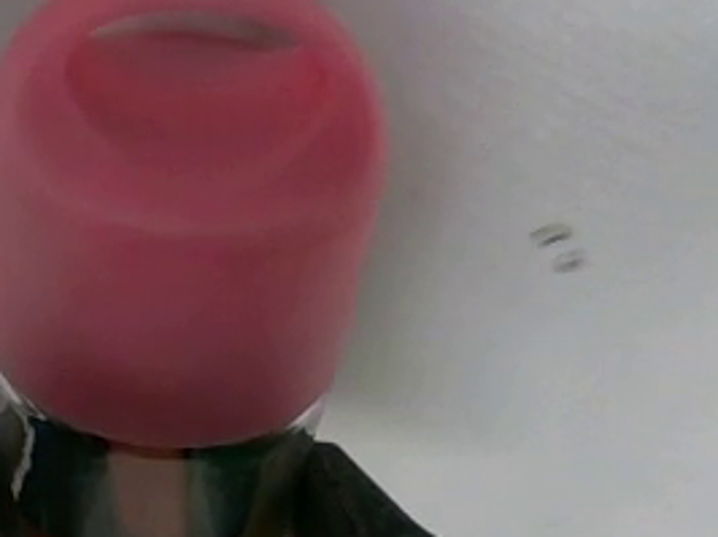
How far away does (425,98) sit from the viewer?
0.436 feet

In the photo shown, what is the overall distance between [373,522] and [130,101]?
0.172 ft

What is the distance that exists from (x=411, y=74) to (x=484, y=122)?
0.01 metres

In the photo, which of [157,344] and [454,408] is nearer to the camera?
[157,344]

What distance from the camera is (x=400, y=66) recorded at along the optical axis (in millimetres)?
130

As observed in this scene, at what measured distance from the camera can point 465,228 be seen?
0.14m

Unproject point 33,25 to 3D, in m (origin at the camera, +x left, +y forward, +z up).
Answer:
(0.038, 0.122, 0.029)

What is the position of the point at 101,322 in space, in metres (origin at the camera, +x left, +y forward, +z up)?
(0.028, 0.114, -0.006)

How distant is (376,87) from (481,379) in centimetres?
5.1

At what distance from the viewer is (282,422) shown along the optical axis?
12.9 centimetres

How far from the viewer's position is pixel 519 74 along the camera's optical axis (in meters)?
0.13

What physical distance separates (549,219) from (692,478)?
0.06 metres

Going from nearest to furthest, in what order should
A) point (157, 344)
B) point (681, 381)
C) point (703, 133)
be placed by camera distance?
point (157, 344) → point (703, 133) → point (681, 381)

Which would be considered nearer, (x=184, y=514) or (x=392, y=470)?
(x=184, y=514)

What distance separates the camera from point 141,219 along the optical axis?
0.364 ft

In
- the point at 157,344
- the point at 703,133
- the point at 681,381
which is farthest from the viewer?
the point at 681,381

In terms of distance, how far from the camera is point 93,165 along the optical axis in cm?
11.2

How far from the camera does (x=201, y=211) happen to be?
0.11 meters

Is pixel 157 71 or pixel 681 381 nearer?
pixel 157 71

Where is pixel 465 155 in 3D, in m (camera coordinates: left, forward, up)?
(-0.013, 0.138, 0.014)

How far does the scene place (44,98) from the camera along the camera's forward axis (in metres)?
0.12

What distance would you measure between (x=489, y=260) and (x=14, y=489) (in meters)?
0.07

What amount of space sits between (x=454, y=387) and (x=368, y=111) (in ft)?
0.17
